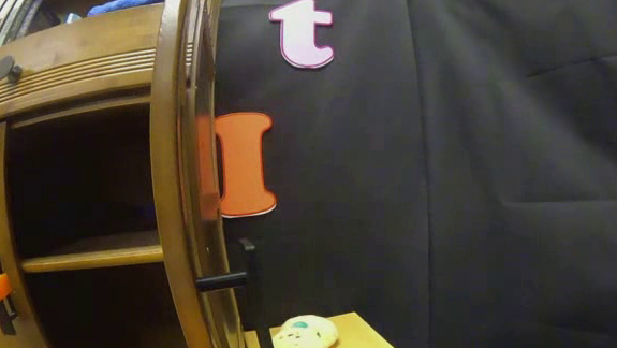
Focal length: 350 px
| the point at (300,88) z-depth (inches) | 41.1 |
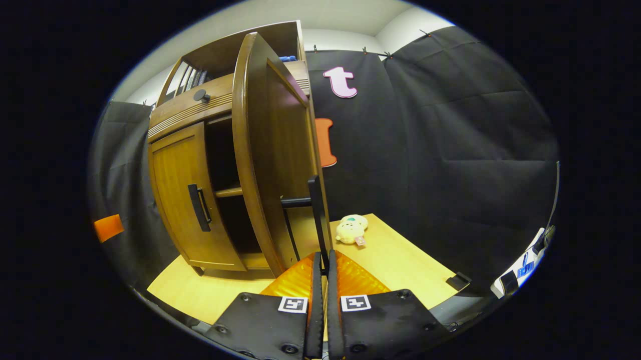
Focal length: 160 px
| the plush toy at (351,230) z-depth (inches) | 28.6 |
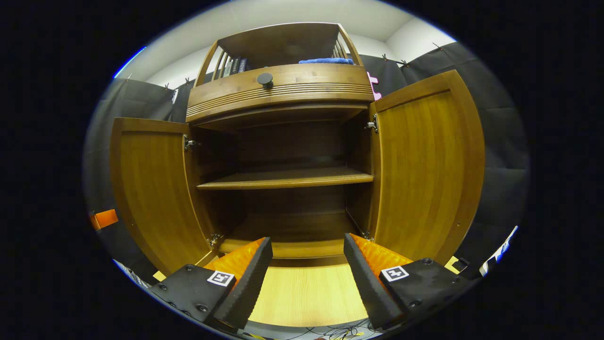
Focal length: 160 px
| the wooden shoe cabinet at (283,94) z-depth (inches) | 13.2 |
